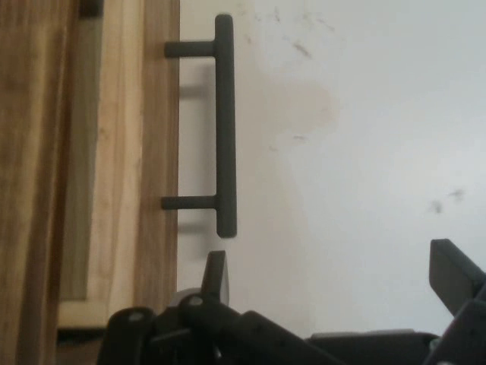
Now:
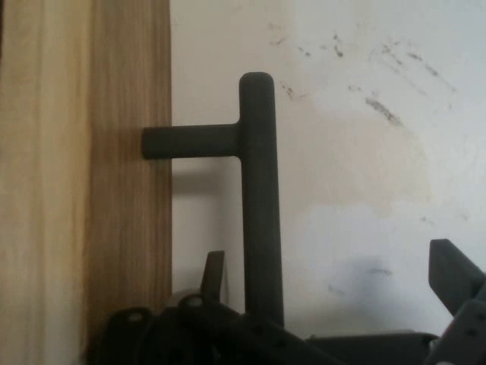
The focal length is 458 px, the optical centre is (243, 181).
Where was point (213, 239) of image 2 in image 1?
[202, 123]
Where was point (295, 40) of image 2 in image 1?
[252, 12]
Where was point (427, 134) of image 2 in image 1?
[326, 63]
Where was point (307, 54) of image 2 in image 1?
[259, 20]
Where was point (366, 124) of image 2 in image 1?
[292, 58]
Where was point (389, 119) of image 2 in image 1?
[305, 55]
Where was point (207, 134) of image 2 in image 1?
[198, 46]
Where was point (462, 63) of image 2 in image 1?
[348, 23]
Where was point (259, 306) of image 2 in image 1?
[222, 125]
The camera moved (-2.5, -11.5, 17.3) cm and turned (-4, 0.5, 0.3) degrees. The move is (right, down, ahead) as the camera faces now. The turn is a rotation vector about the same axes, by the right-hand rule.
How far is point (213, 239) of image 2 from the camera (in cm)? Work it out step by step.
In image 1: (202, 123)
Lens distortion: small
Corrected for the turn = (202, 123) rotated by (4, -0.5, -0.3) degrees = (197, 90)
Parallax in y = 90 - 239 = -149 px
Pixels from centre = 90 - 181 = -91 px
Depth = (focal length × move down - pixels from centre × move ahead) / parallax = (458 × (-11.5) - (-91) × 17.3) / (-149) = (-5267 - (-1574.3)) / (-149) = -3692.7 / (-149) = 24.8 cm
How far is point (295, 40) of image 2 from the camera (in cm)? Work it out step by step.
In image 1: (252, 12)
Lens distortion: small
Corrected for the turn = (252, 12) rotated by (4, -0.5, -0.3) degrees = (247, -25)
Parallax in y = -25 - 40 = -65 px
Pixels from centre = -25 - 181 = -206 px
Depth = (focal length × move down - pixels from centre × move ahead) / parallax = (458 × (-11.5) - (-206) × 17.3) / (-65) = (-5267 - (-3563.8)) / (-65) = -1703.2 / (-65) = 26.2 cm
